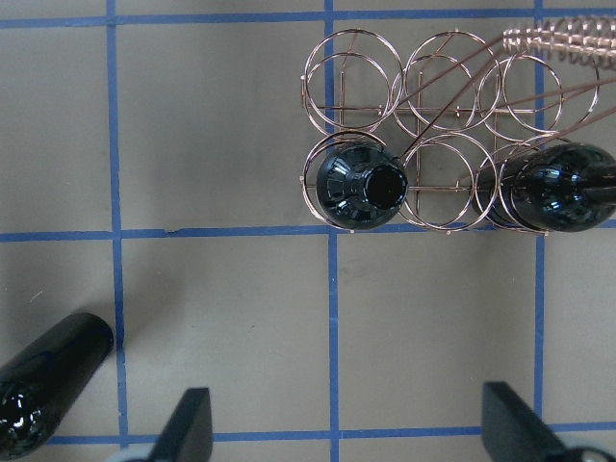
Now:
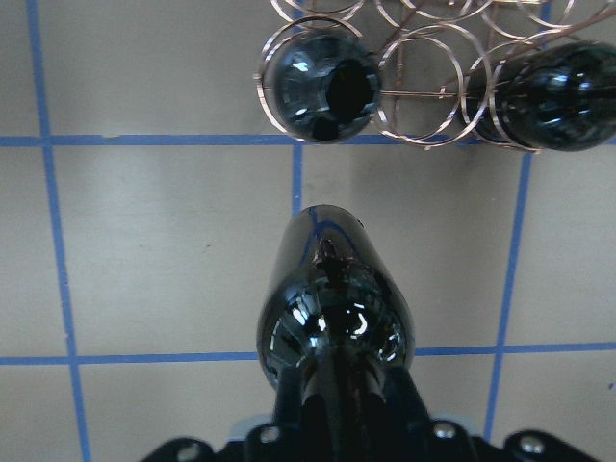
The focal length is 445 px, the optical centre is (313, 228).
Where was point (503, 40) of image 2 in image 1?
[505, 143]
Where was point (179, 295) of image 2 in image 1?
[225, 373]
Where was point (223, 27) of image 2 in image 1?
[270, 139]
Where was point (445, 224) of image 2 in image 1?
[470, 303]
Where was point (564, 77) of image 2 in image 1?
[557, 171]
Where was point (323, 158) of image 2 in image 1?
[356, 245]
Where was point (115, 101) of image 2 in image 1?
[178, 201]
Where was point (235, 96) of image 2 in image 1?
[279, 194]
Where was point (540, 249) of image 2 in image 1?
[563, 326]
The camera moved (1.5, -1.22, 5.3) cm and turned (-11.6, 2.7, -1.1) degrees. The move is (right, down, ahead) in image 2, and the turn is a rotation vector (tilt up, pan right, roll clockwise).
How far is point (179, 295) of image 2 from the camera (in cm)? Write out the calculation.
In image 1: (225, 373)
Lens distortion: small
Corrected for the turn = (225, 373) rotated by (11.6, -2.7, 1.1) degrees = (205, 277)
Disparity in x = 205 - 179 = 26 px
Pixels from centre = 205 - 313 = -108 px
Depth = (focal length × move right - pixels from centre × move ahead) / disparity = (445 × 1.5 - (-108) × 5.3) / 26 = (667.5 - (-572.4)) / 26 = 1239.9 / 26 = 47.7 cm
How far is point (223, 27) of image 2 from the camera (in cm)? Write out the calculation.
In image 1: (270, 139)
Lens distortion: small
Corrected for the turn = (270, 139) rotated by (11.6, -2.7, 1.1) degrees = (248, 38)
Disparity in x = 248 - 223 = 25 px
Pixels from centre = 248 - 313 = -65 px
Depth = (focal length × move right - pixels from centre × move ahead) / disparity = (445 × 1.5 - (-65) × 5.3) / 25 = (667.5 - (-344.5)) / 25 = 1012 / 25 = 40.5 cm
